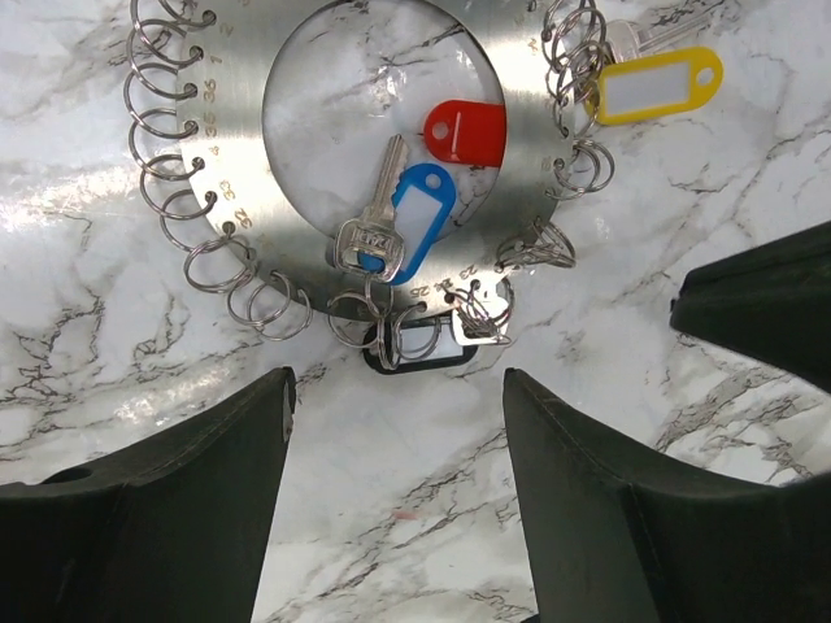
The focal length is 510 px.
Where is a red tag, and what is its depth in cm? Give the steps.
Position in the image: (465, 133)
Edge pixels: (424, 128), (506, 137)
Size in the image = √((506 − 424)² + (137 − 128)²) = 82 px
Real size ≈ 3.1 cm
Distance = focal length × real size ÷ size in the image = 510 × 3.1 ÷ 82 = 19.3 cm
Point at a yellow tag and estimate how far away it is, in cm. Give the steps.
Position in the image: (670, 83)
Edge pixels: (652, 56), (665, 115)
Size in the image = √((665 − 652)² + (115 − 56)²) = 60 px
Real size ≈ 2.2 cm
Distance = focal length × real size ÷ size in the image = 510 × 2.2 ÷ 60 = 18.7 cm
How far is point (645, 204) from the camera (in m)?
0.22
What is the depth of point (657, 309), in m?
0.23
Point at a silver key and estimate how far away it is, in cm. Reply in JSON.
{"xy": [632, 42], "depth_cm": 19.4}
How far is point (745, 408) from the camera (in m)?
0.26
